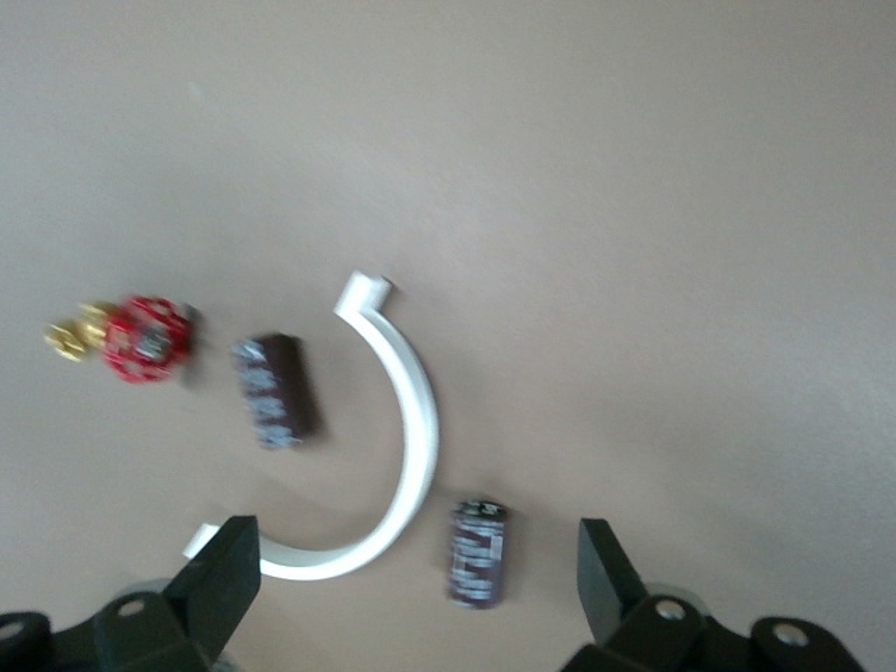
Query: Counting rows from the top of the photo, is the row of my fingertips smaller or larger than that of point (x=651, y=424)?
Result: The row number is larger for the fingertips.
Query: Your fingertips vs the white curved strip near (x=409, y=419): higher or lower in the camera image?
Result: In the camera image, the fingertips appear lower than the white curved strip near (x=409, y=419).
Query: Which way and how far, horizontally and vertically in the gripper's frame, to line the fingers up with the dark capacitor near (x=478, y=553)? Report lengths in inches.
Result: The gripper should go 0.9 inches right and 2.0 inches down.
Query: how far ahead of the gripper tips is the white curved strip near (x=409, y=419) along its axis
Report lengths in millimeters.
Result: Approx. 113 millimeters.
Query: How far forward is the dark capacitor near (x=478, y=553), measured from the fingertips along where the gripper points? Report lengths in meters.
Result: 0.099 meters.
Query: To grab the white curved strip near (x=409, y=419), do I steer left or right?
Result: Left.
